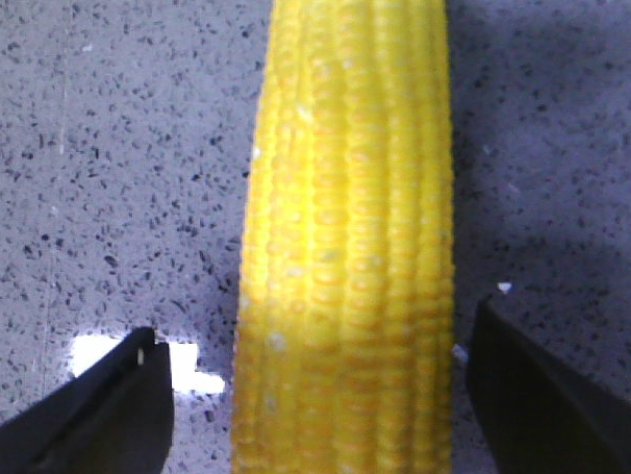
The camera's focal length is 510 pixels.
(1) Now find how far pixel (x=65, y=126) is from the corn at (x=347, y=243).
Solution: Looks like 11.0 cm.
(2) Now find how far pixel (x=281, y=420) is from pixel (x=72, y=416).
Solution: Looks like 3.9 cm.
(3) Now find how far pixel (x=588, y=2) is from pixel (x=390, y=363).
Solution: Looks like 12.0 cm.
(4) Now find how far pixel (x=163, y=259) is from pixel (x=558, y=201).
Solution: Looks like 11.6 cm.
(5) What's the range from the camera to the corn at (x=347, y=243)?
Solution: About 9.9 cm from the camera.
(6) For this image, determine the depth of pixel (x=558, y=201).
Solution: Pixel (x=558, y=201) sits about 14.6 cm away.
